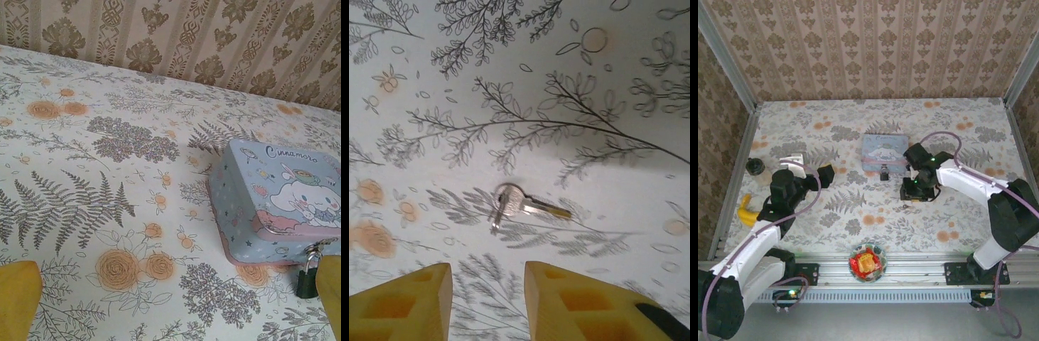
[request] What's the lateral misalignment of the small silvery key at pixel (522,205) relative to the jaws in inches? Answer in a sentence.
[reply] It's 0.7 in to the right.
[request] how far ahead along the gripper direction is the small silvery key at pixel (522,205)
(in inches) Tell me briefly.
[reply] The small silvery key at pixel (522,205): 2.1 in.
